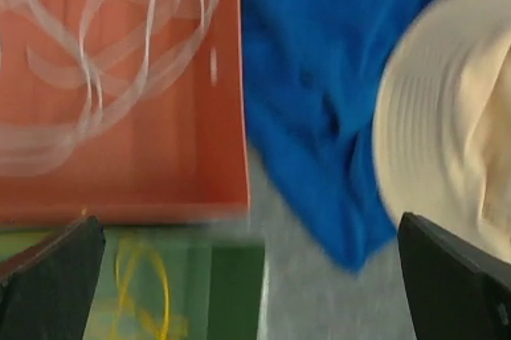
In this shot, which object is closer to the gripper's fingertips, the blue cloth at [325, 19] or the orange tray at [170, 164]?
orange tray
To get to the green tray at [216, 274] in this view, which way must the blue cloth at [325, 19] slide, left or right?
left
So if the arm pushes the gripper 0.057 m forward, do the fingertips end up past the green tray at [216, 274] or not? Reply YES or NO.
NO
Toward the blue cloth at [325, 19], does the green tray at [216, 274] need to move up or down in the image?
up
